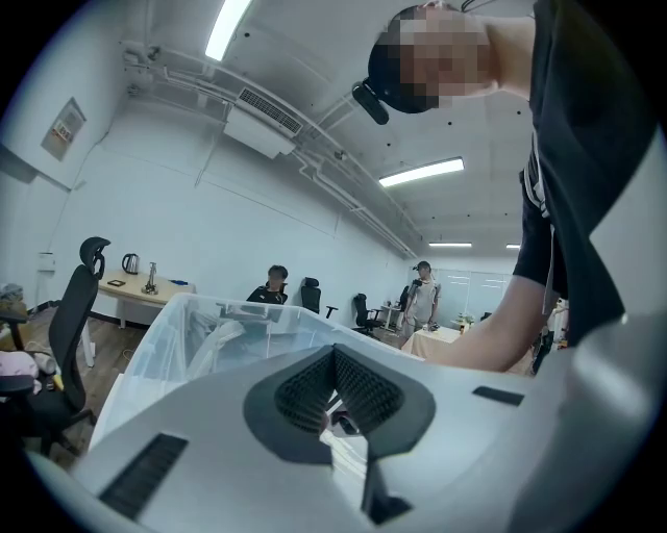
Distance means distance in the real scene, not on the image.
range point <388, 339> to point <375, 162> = 4030 mm
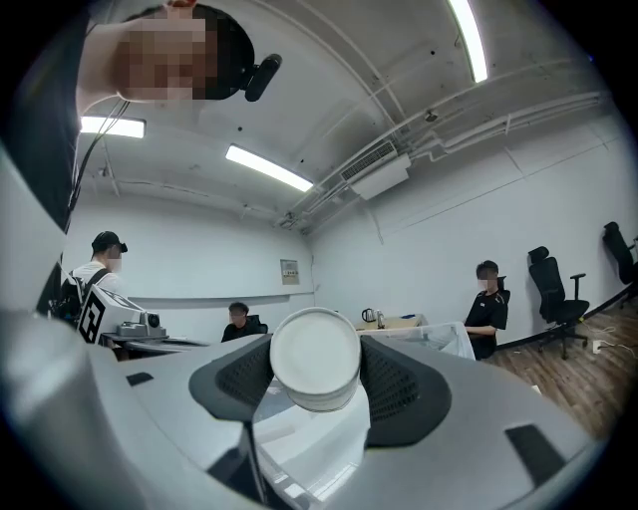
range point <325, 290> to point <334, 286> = 270 mm
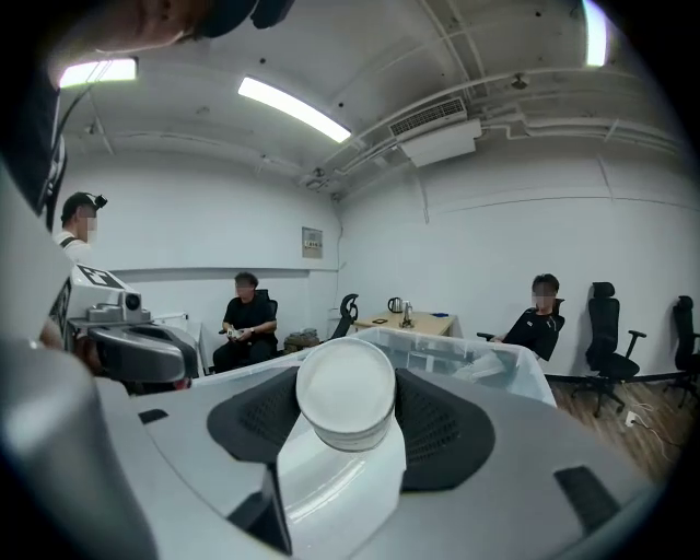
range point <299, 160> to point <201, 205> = 1616 mm
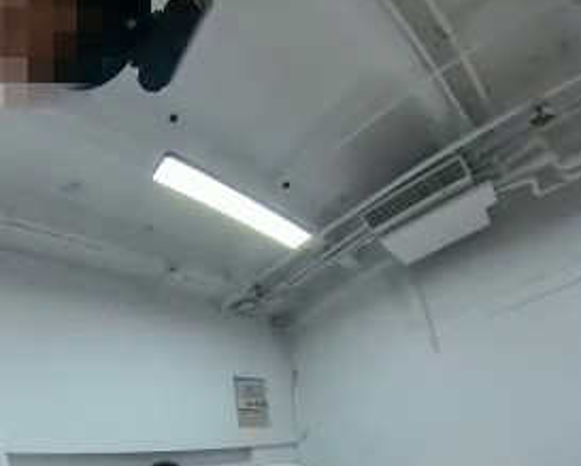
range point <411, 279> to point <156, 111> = 2615 mm
